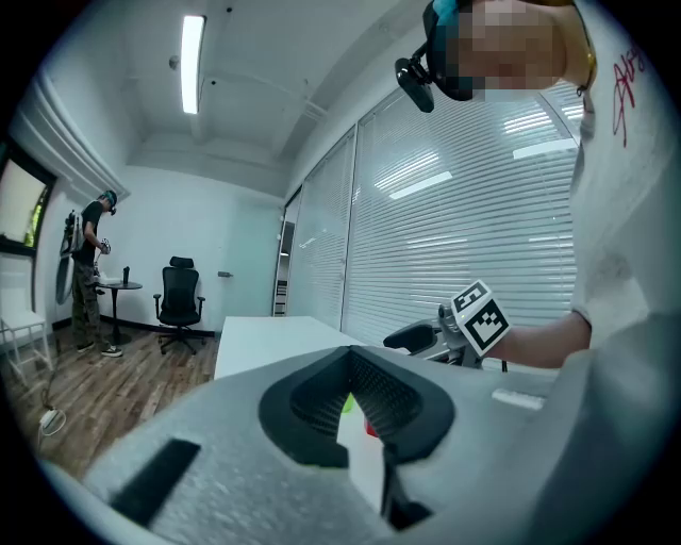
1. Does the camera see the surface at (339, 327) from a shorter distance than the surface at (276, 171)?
yes
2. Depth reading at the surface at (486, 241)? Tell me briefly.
It's roughly 43 cm from the lens.
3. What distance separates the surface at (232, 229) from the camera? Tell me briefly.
Roughly 232 cm from the viewpoint.
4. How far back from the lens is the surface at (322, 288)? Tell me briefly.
120 cm, roughly.
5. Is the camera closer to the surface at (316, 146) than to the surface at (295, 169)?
yes
